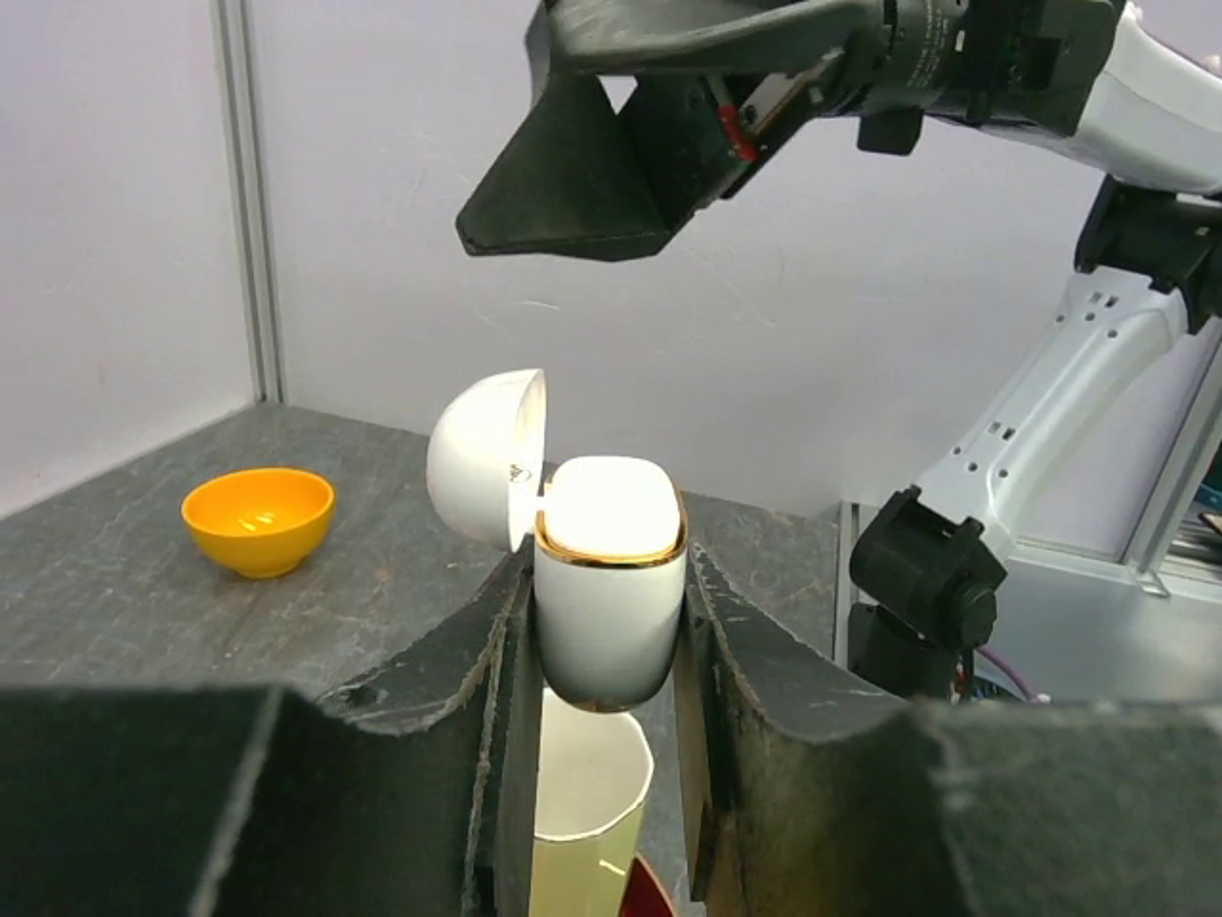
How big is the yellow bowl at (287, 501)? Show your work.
Actual span ≈ 10.3 cm
Edge pixels: (186, 523), (327, 523)
Span in the image = 327 - 186 = 141 px
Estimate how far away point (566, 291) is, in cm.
81.5
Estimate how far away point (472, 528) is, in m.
0.125
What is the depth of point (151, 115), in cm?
73.8
